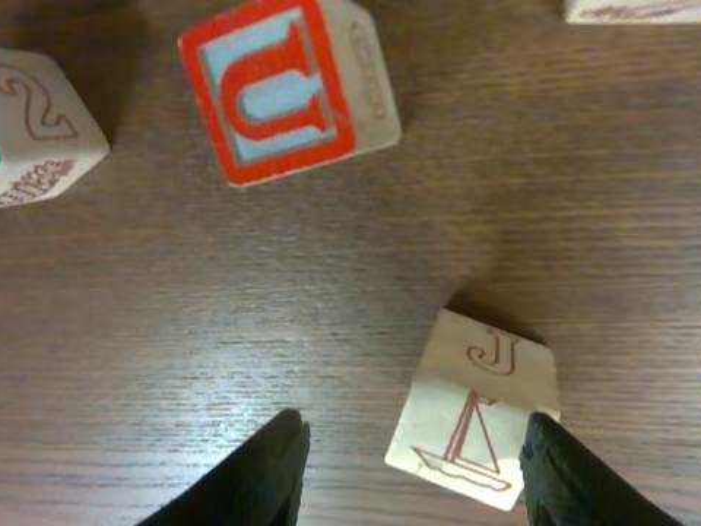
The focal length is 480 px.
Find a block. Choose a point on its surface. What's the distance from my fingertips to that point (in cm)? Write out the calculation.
Where the fingertips would meet: at (411, 435), depth ≈ 9.5 cm
Block: at (28, 143), depth ≈ 11.6 cm
Ahead = object depth − fingertip depth = 11.6 − 9.5 = 2.1 cm
Right of the fingertips ≈ -9.4 cm
Down from the fingertips ≈ -6.4 cm
Distance = √(ahead² + right² + down²) = √(2.1² + (-9.4)² + (-6.4)²) = 11.6 cm
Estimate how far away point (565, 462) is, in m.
0.071
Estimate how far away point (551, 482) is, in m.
0.077
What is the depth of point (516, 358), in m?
0.109
